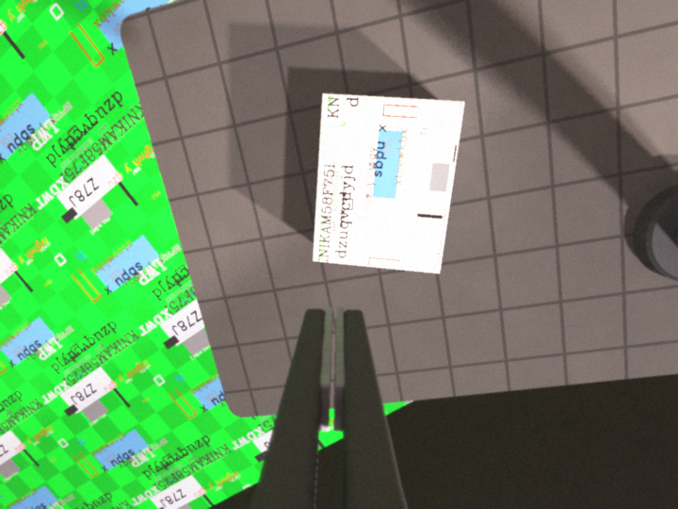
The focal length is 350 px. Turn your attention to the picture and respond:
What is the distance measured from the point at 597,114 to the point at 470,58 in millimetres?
122

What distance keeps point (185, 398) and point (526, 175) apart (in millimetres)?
447

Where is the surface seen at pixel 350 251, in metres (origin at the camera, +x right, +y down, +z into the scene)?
(0.010, -0.003, 0.311)

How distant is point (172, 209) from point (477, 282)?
1.070ft

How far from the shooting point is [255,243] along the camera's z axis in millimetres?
373

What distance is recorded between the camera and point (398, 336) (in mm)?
378

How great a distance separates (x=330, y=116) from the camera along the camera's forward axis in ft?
0.944

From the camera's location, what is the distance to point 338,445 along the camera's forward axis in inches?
36.57

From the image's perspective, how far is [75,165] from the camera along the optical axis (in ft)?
1.232

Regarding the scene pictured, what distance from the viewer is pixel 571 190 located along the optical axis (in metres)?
0.328

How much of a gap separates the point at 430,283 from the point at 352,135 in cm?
16.8

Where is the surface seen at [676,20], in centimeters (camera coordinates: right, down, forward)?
(27.8, -19.2, 29.0)

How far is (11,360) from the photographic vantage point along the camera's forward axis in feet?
1.451

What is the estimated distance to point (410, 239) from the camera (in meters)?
0.303

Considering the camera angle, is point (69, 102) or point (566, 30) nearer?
point (566, 30)

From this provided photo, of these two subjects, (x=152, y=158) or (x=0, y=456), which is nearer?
(x=152, y=158)

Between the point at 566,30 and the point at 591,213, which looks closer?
the point at 566,30
